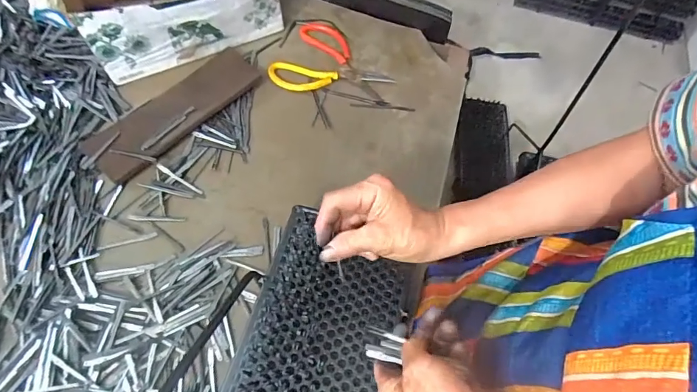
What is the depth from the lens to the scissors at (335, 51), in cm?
68.7
